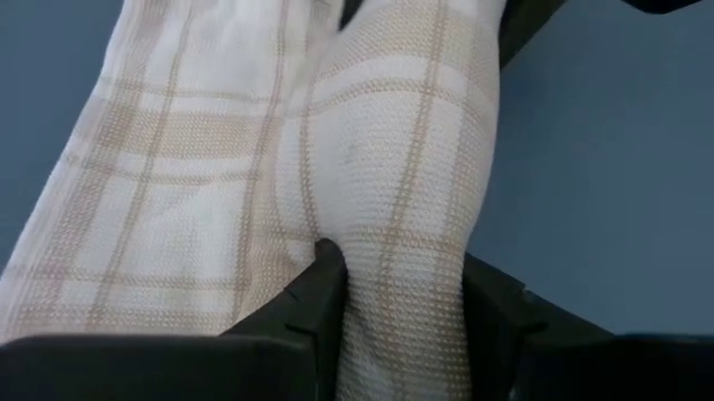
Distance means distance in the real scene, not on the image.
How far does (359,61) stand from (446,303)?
69 millimetres

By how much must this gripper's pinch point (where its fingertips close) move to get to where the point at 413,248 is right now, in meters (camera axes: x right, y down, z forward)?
(0.002, -0.008, -0.024)

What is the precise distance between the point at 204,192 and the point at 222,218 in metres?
0.01

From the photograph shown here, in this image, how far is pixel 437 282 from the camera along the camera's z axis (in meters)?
0.08

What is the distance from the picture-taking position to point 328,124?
0.344 ft

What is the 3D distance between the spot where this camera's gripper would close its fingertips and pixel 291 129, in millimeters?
55

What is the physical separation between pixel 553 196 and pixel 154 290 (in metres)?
0.16

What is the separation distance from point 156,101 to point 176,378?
13.7 cm

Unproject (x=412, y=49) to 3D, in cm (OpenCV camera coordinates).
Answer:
(1.4, -4.2, 9.8)

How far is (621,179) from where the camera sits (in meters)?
0.17

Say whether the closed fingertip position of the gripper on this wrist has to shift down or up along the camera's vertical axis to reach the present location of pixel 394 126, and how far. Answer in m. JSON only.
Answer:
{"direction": "up", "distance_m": 0.039}

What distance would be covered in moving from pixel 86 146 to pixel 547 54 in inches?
8.33

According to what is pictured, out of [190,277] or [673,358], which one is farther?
[190,277]

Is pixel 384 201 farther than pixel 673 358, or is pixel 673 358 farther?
pixel 384 201

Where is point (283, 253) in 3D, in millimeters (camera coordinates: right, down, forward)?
(-24, 16, 116)

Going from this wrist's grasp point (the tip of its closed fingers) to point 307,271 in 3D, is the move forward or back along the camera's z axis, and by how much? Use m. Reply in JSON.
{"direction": "back", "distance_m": 0.025}

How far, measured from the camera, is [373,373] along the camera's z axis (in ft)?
0.28

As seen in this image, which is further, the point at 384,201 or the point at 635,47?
the point at 635,47

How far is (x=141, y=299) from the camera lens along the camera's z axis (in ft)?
0.40

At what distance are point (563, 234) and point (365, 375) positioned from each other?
0.367 feet

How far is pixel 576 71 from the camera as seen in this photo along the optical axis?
0.18m

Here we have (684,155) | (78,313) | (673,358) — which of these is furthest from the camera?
(684,155)

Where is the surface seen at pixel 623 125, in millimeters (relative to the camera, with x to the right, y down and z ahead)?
(130, -39, 177)

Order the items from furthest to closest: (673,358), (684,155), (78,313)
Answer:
(684,155)
(78,313)
(673,358)

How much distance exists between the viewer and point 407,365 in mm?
83

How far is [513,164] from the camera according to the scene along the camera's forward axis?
0.524ft

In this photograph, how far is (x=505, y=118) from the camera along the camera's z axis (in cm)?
16.7
